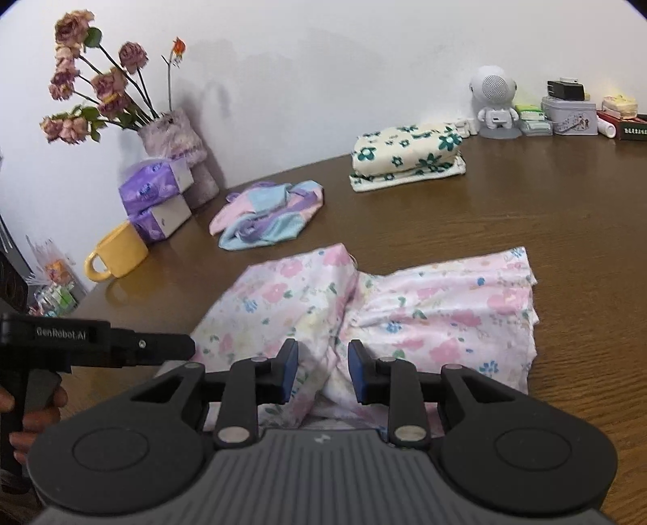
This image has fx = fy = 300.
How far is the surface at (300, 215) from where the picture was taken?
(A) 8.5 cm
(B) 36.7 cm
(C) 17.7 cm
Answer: (B) 36.7 cm
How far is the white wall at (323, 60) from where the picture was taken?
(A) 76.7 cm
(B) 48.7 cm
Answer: (B) 48.7 cm
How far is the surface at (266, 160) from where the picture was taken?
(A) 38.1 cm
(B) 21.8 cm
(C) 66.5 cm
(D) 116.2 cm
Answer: (C) 66.5 cm
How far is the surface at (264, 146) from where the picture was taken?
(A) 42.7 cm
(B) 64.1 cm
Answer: (B) 64.1 cm
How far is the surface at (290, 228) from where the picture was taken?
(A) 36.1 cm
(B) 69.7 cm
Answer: (A) 36.1 cm
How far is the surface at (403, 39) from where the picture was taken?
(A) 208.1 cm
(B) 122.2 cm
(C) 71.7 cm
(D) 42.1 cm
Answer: (D) 42.1 cm
